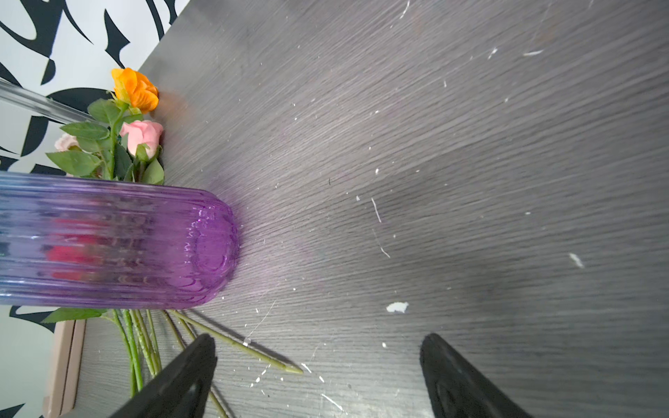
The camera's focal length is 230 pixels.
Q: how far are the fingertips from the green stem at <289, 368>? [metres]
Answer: approximately 0.100 meters
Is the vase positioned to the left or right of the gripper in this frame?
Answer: left
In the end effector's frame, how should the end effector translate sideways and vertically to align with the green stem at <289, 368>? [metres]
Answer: 0.022 meters left, then 0.087 meters down
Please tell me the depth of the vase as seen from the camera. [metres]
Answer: approximately 0.161 meters
